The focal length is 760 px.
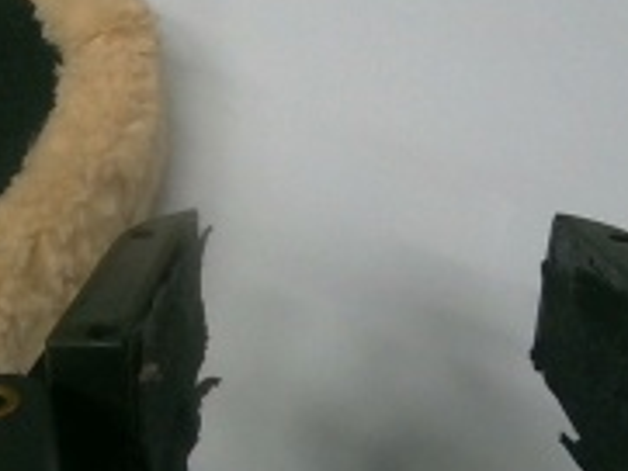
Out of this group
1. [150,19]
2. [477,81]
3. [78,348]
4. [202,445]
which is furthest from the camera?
[477,81]

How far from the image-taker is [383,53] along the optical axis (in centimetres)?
19.1

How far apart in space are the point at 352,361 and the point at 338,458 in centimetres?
1.9

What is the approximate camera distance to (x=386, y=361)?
0.481ft

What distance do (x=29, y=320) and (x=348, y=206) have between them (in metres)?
0.07

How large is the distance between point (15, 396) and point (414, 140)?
0.12 metres

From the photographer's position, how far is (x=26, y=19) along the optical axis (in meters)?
0.16

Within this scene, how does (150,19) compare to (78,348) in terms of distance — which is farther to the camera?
(150,19)

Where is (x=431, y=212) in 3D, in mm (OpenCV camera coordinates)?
(26, -5, 165)

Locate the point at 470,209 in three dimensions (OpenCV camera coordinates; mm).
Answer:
(34, -6, 165)

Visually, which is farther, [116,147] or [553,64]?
[553,64]

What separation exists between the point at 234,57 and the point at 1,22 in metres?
0.06

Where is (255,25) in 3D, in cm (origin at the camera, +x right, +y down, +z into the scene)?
(-1.5, -5.5, 19.6)

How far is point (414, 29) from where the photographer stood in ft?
0.64

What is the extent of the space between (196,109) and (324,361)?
0.07m

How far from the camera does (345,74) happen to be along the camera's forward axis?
0.614ft

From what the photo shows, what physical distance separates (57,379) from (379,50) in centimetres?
14.2

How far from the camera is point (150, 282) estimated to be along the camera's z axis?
0.08 m

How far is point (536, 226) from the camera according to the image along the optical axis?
163 millimetres

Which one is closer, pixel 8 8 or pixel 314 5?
pixel 8 8

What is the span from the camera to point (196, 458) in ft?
0.45

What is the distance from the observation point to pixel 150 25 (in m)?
0.16

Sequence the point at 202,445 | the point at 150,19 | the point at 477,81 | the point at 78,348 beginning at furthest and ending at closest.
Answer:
the point at 477,81, the point at 150,19, the point at 202,445, the point at 78,348
